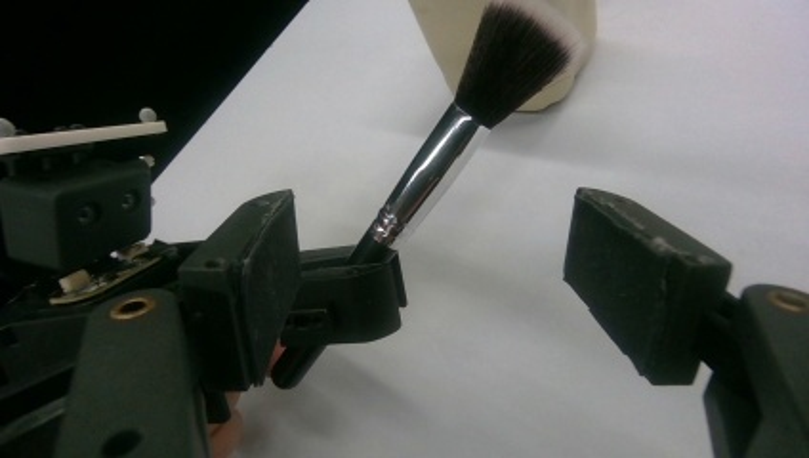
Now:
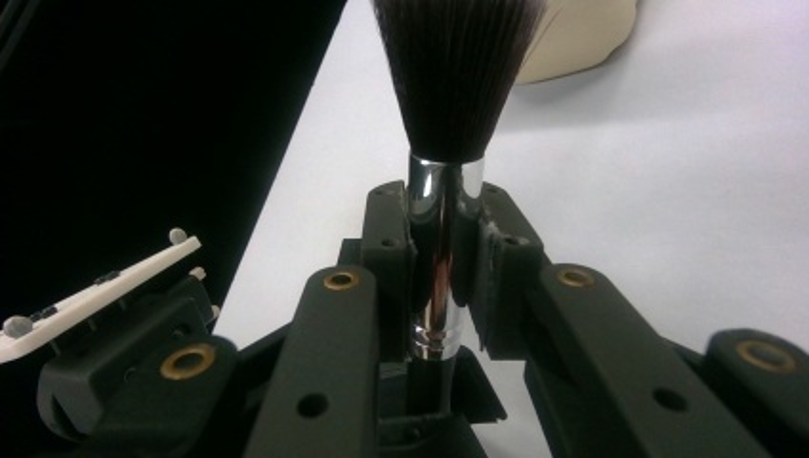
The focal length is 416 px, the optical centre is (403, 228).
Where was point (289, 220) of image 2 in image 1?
[213, 165]
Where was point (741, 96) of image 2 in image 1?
[626, 165]
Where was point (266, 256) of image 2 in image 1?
[177, 194]
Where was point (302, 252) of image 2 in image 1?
[222, 199]
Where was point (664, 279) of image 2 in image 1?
[546, 281]
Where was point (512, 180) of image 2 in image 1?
hidden
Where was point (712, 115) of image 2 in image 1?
[605, 172]
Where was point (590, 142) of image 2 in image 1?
[517, 168]
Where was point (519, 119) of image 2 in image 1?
hidden
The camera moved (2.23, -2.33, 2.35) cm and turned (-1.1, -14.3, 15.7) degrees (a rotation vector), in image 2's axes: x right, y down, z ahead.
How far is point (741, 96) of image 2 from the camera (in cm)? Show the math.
Same point in image 1: (626, 165)
Lens distortion: small
With the camera's turn undone = (626, 165) rotated by (1.1, 14.3, -15.7) degrees = (750, 59)
Parallax in y = 59 - 96 = -37 px
Pixels from centre = 59 - 228 = -169 px
Depth = (focal length * move down - pixels from centre * move ahead) / parallax = (416 * (-2.33) - (-169) * 2.35) / (-37) = (-969.28 - (-397.15)) / (-37) = -572.13 / (-37) = 15.5 cm
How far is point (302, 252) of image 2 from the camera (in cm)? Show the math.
Same point in image 1: (222, 199)
Lens distortion: small
With the camera's turn undone = (222, 199) rotated by (1.1, 14.3, -15.7) degrees = (332, 226)
Parallax in x = 332 - 302 = 30 px
Pixels from centre = 332 - 403 = -71 px
Depth = (focal length * move right - pixels from centre * move ahead) / parallax = (416 * 2.23 - (-71) * 2.35) / 30 = (927.68 - (-166.85)) / 30 = 1094.53 / 30 = 36.5 cm
